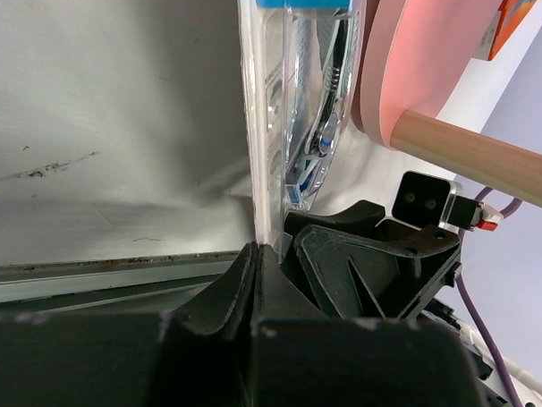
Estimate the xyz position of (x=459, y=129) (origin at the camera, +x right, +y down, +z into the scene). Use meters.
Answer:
(0.134, -0.053, 0.247)

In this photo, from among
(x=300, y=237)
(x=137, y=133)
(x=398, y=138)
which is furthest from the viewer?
(x=398, y=138)

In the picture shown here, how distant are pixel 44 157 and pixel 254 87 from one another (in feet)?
0.24

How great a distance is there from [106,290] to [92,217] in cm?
5.2

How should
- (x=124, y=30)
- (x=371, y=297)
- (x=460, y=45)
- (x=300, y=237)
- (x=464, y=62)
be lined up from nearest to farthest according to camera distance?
1. (x=124, y=30)
2. (x=300, y=237)
3. (x=371, y=297)
4. (x=460, y=45)
5. (x=464, y=62)

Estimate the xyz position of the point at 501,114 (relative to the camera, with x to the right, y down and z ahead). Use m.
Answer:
(0.498, -0.193, 0.751)

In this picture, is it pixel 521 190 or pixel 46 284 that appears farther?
pixel 521 190

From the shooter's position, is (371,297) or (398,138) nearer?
(371,297)

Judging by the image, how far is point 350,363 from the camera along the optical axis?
3.0 centimetres

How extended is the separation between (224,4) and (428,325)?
143 mm

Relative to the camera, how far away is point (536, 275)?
27.82 inches

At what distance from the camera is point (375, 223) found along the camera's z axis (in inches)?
9.97

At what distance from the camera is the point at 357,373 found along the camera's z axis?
0.03m

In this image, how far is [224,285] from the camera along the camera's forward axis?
9.4cm

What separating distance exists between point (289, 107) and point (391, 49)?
0.351 feet

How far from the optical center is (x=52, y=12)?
0.10 metres

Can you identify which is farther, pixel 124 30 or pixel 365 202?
pixel 365 202

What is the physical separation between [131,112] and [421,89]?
0.728ft

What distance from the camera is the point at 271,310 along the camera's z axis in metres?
0.08

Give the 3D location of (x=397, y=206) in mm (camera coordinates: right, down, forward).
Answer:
(105, 2, 291)

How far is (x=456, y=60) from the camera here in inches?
11.65

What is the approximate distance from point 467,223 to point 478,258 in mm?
597

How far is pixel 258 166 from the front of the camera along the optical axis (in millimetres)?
131
